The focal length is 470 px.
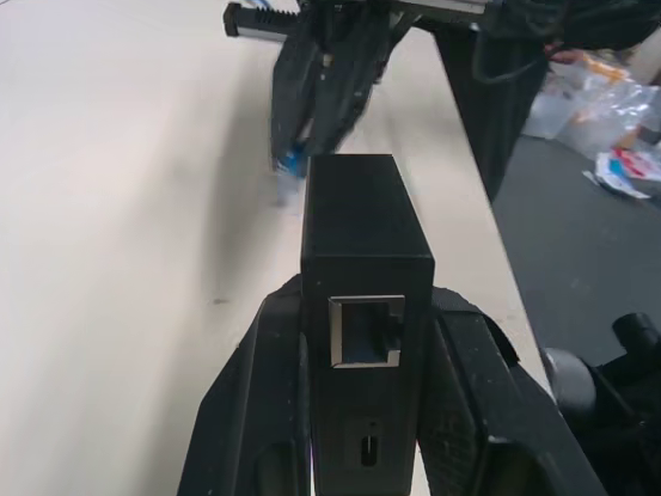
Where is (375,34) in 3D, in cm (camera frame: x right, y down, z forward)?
(1.8, -8.5, 18.7)

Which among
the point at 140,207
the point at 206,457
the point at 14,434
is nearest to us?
the point at 206,457

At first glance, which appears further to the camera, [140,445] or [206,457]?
[140,445]

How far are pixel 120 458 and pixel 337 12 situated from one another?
0.180 m

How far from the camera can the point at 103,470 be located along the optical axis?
0.469 feet

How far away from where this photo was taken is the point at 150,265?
0.203 m

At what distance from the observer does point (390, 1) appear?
184mm

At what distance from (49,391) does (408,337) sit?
0.138 metres

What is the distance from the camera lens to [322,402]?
0.078 m

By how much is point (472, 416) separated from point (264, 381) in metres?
0.028

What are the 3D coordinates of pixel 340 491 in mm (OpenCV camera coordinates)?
(2, 46, 87)

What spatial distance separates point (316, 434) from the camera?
3.17 inches

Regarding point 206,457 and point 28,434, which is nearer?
point 206,457

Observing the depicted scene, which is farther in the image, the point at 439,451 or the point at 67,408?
the point at 67,408

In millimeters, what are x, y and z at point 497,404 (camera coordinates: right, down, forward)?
(22, 20, 61)

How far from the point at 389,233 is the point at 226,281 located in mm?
147

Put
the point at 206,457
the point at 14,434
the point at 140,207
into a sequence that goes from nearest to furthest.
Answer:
the point at 206,457 < the point at 14,434 < the point at 140,207

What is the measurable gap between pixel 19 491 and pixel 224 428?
11.5cm

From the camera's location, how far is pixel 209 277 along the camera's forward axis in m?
0.209

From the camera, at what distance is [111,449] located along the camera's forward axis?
0.484 ft

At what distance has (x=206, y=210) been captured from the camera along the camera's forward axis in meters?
0.238

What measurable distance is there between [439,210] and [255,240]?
5.07 inches

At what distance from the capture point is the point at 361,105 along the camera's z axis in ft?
0.612
